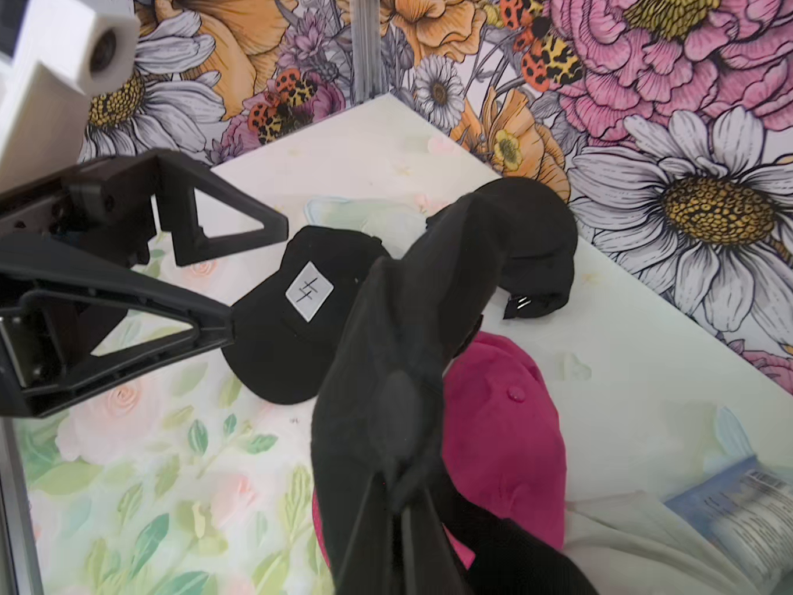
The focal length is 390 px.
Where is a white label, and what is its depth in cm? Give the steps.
Pixel: (306, 307)
Endpoints: (295, 309), (321, 274)
Size in the image = √((321 − 295)² + (309 − 274)²) = 44 px
Real size ≈ 4.7 cm
Depth = focal length × real size / size in the image = 390 × 4.7 / 44 = 41.7 cm
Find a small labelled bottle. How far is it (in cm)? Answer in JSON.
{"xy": [754, 512], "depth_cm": 34.6}
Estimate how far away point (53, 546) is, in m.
0.350
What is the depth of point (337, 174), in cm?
63.8
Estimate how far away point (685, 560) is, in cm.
28.4
